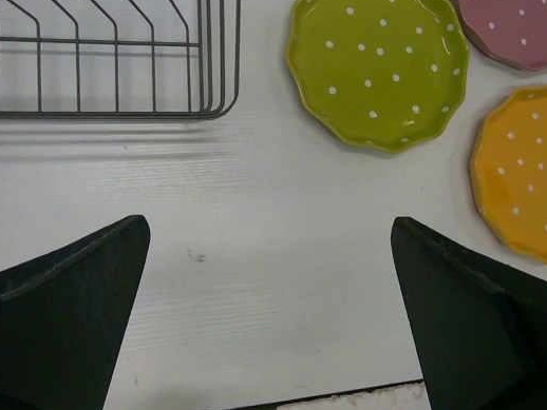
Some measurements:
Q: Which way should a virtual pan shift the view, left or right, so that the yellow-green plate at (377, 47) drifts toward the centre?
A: Right.
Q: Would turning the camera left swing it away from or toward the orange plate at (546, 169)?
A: Away from.
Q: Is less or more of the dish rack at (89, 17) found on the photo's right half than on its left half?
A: Less.
